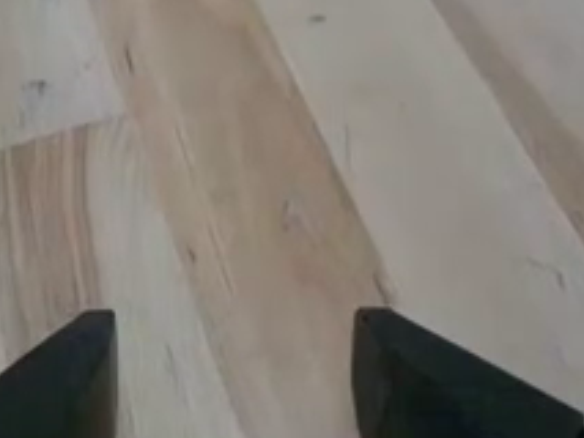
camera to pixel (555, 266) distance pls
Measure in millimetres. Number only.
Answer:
207
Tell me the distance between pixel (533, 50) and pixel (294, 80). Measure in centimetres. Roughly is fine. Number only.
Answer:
6
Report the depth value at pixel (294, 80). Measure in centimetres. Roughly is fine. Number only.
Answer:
23
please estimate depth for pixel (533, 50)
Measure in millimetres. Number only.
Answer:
235
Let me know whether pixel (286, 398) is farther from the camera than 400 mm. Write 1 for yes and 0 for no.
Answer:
0
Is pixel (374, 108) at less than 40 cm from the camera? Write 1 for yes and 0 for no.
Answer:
1
